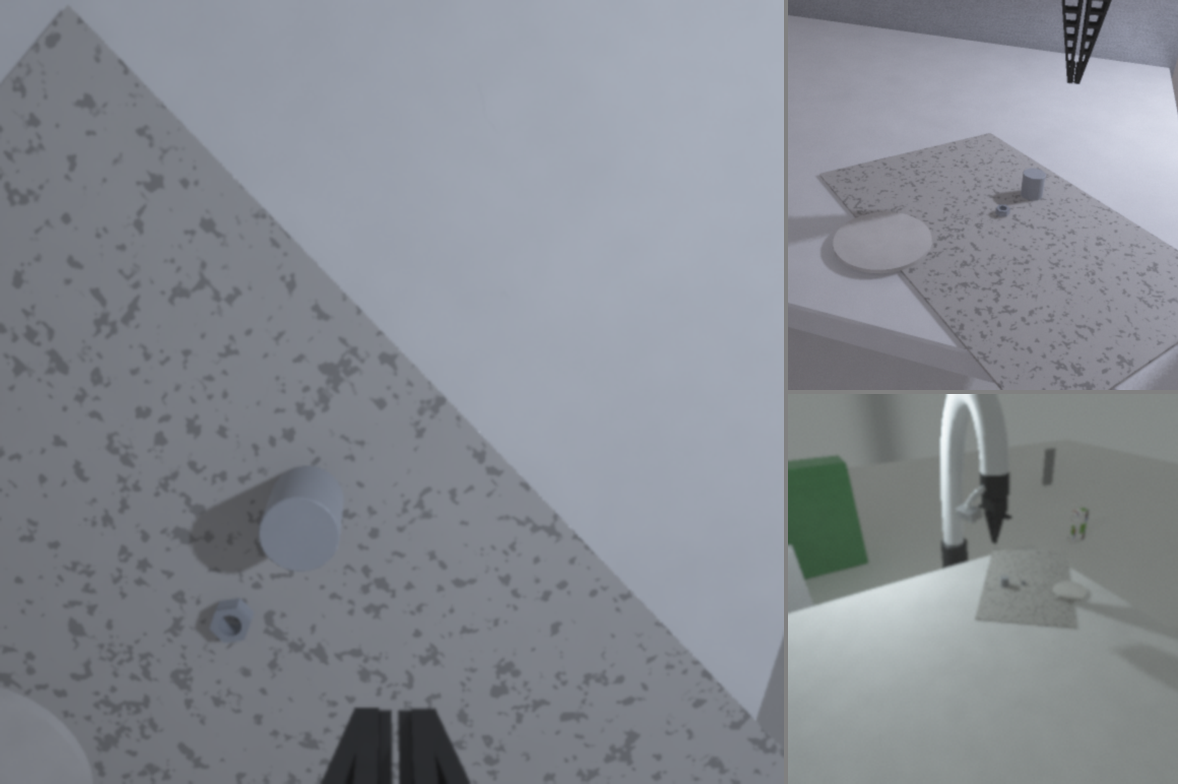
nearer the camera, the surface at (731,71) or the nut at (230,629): surface at (731,71)
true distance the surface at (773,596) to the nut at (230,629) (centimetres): 19.2
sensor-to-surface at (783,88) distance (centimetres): 20.0
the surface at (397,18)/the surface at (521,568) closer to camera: surface at (397,18)
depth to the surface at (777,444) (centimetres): 22.8
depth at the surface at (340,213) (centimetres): 20.5
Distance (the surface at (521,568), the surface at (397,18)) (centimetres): 17.9
